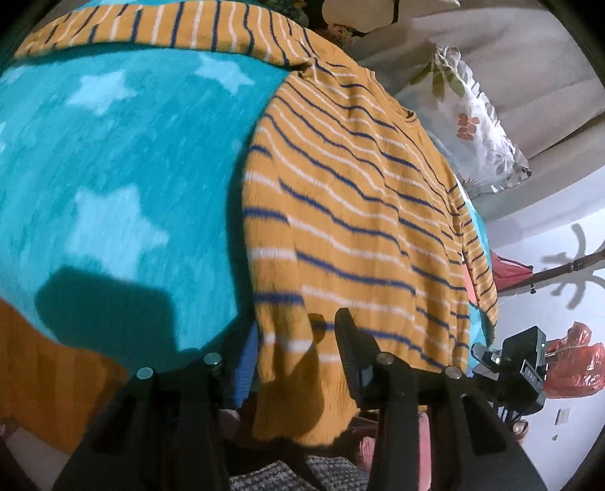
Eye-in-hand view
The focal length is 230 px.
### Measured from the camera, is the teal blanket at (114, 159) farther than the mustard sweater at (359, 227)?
No.

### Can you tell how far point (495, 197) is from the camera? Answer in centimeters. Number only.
54.6

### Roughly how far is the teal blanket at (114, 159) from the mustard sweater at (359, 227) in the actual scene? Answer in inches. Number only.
7.0

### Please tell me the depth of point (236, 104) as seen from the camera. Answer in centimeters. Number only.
15.1

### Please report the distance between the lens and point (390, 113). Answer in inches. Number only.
11.9

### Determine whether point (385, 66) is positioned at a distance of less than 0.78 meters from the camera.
Yes.

